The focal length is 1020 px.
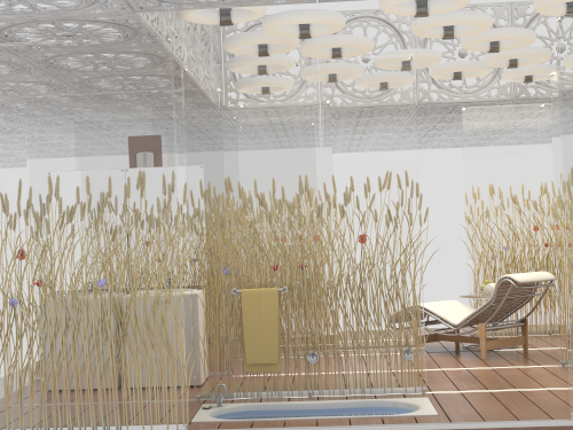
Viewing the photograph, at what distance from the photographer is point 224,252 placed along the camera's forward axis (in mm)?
7889

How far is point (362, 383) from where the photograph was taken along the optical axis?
7.84 meters

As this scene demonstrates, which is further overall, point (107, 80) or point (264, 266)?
point (264, 266)

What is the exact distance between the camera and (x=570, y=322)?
655 centimetres

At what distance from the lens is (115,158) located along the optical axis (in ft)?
21.9

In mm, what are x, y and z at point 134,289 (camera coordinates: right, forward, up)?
(-1000, 6653, -491)

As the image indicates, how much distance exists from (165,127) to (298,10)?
88.5 inches

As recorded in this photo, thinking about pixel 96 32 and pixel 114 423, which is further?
pixel 96 32

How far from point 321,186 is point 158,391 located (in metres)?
2.16

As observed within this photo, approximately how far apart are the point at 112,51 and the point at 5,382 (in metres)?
2.30

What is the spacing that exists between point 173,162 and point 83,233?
0.76 m

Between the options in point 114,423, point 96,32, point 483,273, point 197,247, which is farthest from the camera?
point 483,273

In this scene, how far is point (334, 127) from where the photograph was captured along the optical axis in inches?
310

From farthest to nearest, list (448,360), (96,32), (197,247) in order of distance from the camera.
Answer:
(448,360)
(197,247)
(96,32)

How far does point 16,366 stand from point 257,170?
94.3 inches

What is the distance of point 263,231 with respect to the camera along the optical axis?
7.88m

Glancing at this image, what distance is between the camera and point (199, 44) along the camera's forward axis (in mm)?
10582

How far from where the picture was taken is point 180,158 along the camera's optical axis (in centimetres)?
917

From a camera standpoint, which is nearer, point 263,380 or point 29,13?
point 29,13

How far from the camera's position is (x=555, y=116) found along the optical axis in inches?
356

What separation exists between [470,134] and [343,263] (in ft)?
13.9

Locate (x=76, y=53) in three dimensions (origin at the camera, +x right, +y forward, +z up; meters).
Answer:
(-1.38, 6.69, 1.06)

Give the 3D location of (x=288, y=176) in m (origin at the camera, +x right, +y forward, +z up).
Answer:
(0.01, 7.88, 0.30)
